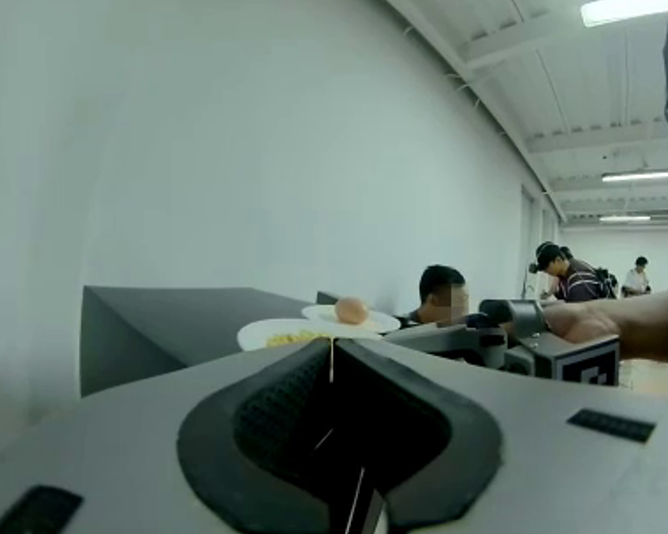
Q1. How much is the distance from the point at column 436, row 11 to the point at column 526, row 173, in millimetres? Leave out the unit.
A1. 2621

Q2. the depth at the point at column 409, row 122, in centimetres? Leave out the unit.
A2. 142.7

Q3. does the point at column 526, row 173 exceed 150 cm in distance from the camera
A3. Yes

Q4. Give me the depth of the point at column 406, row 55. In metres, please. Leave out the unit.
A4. 1.350

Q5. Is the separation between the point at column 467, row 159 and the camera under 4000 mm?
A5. Yes

